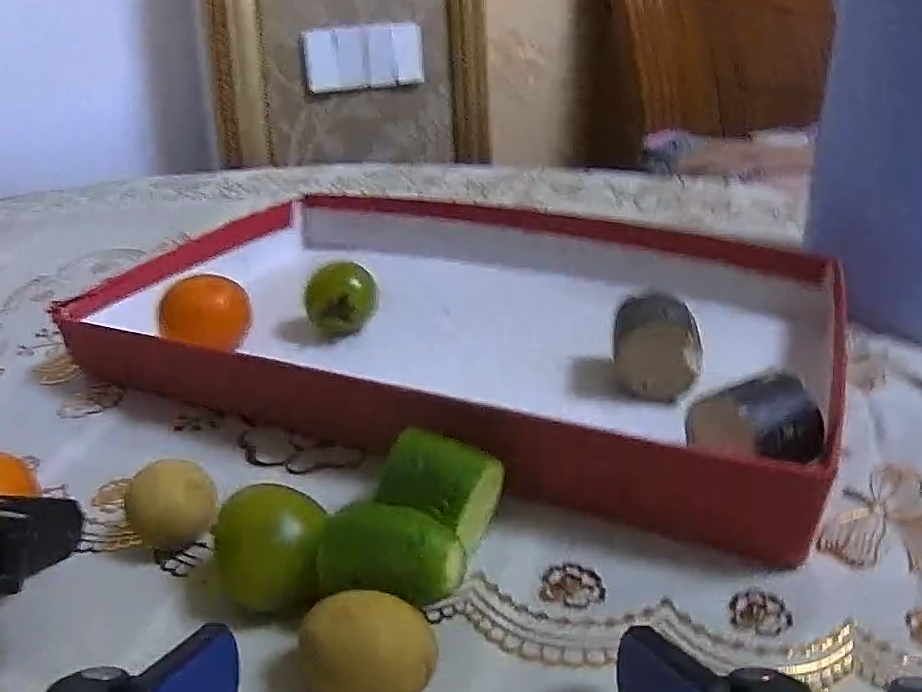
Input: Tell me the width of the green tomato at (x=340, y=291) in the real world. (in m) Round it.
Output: Approx. 0.03 meters.
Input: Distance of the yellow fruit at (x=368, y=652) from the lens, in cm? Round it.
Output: Approx. 16 centimeters.
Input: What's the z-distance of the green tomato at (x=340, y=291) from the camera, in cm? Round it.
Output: Approx. 32 centimeters.
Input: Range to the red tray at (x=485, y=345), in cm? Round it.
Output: Approx. 32 centimeters.
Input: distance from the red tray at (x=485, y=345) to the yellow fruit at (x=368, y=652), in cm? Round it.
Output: Approx. 19 centimeters.
